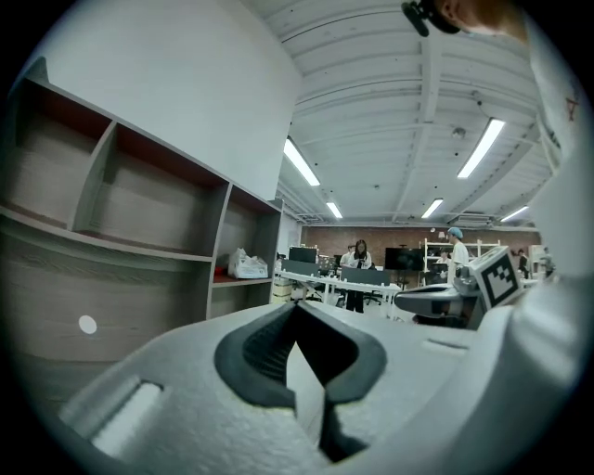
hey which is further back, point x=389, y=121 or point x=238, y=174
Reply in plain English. Seen from the camera, of point x=389, y=121 and point x=238, y=174 the further one is point x=389, y=121.
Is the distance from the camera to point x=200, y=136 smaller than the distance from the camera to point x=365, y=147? yes
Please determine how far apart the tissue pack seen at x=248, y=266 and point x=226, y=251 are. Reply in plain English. The tissue pack seen at x=248, y=266 and point x=226, y=251 are 11.0 centimetres apart.
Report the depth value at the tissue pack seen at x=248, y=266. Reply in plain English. The z-distance from the camera to the tissue pack seen at x=248, y=266 is 44.9 centimetres.
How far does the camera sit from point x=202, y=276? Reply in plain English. In camera coordinates, point x=202, y=276 has a depth of 31.5 centimetres.
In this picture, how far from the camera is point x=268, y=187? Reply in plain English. From the lens, point x=268, y=187 is about 67.5 centimetres away.
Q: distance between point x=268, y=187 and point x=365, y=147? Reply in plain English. Between point x=268, y=187 and point x=365, y=147, the distance is 208.2 centimetres.
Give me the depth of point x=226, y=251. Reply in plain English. Measured from the camera, point x=226, y=251 is 48.3 centimetres away.
